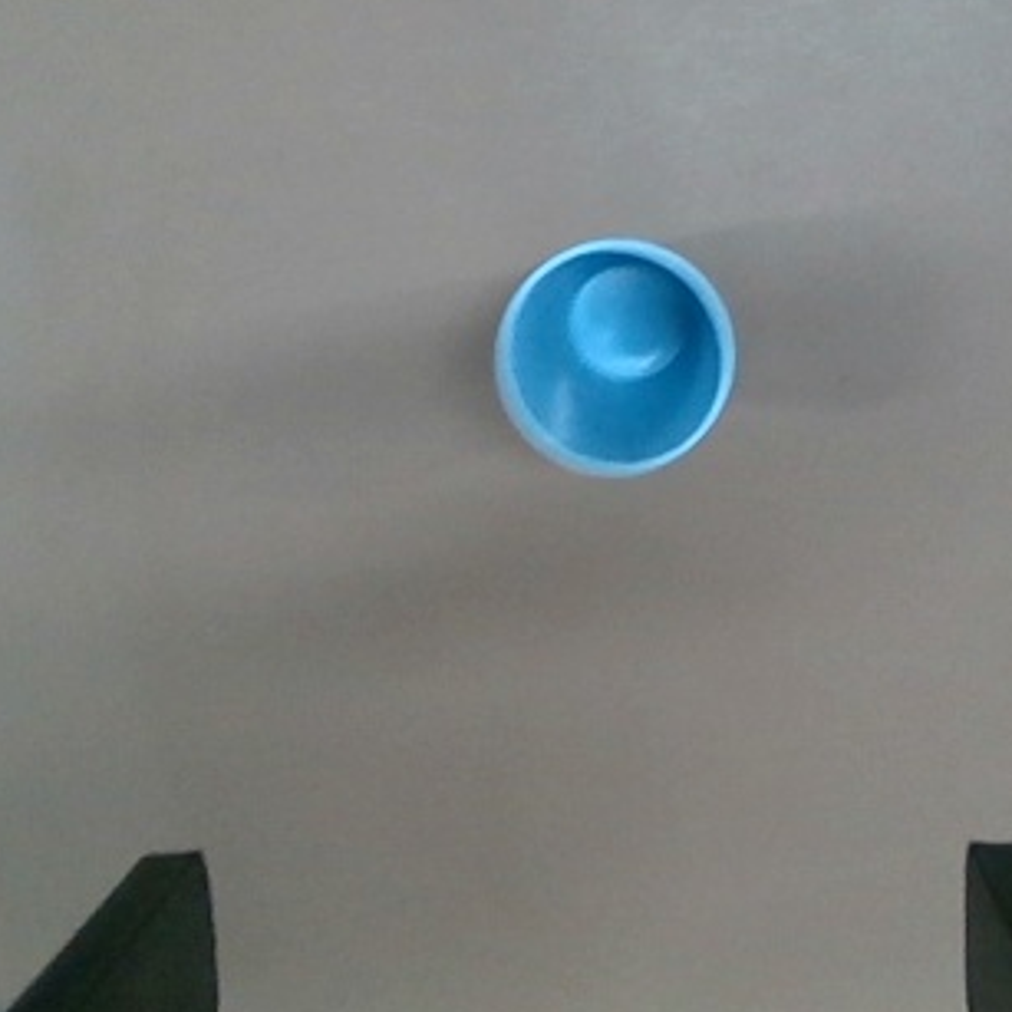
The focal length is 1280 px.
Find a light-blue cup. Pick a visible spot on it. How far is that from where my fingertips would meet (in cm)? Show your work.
Where the fingertips would meet: pixel (590, 868), depth: about 16.4 cm
Light-blue cup: pixel (618, 351), depth: about 52.6 cm
Ahead = object depth - fingertip depth = 52.6 - 16.4 = 36.2 cm
Right of the fingertips: about -1.2 cm
Down from the fingertips: about -8.2 cm
Total distance = sqrt(ahead^2 + right^2 + down^2) = sqrt(36.2^2 + (-1.2)^2 + (-8.2)^2) = 37.1 cm
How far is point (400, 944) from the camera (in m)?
0.591
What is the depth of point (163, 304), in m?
0.536
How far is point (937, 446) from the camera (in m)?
0.544
